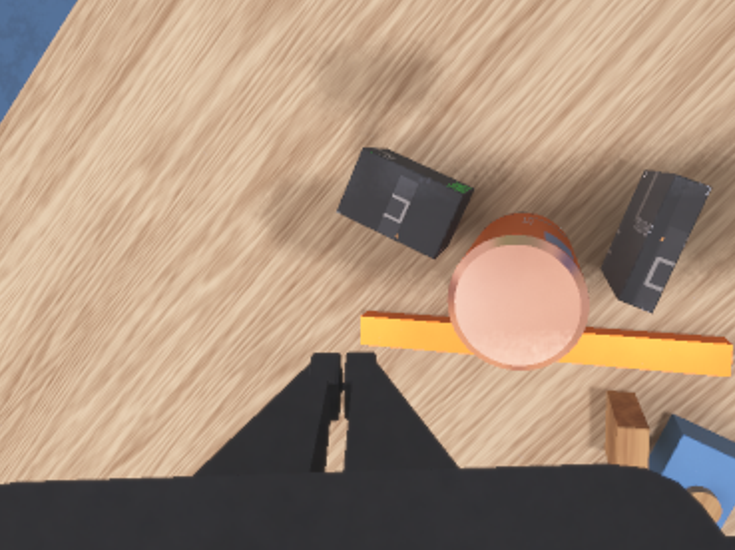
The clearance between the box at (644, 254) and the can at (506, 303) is 0.6 inches.
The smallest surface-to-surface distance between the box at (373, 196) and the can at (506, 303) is 0.6 inches.
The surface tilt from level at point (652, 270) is 0 deg.
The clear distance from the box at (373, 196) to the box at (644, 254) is 3.7 inches.
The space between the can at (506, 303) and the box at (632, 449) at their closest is 2.7 inches.
